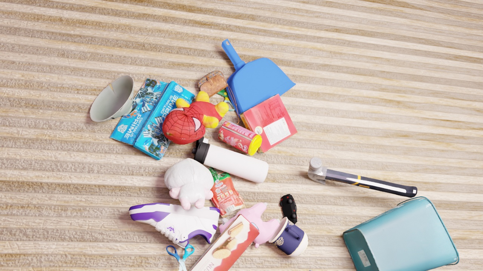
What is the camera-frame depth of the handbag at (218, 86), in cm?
110.7
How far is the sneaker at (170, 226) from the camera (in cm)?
93.6
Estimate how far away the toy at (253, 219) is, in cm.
98.2
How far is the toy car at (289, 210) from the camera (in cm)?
103.7
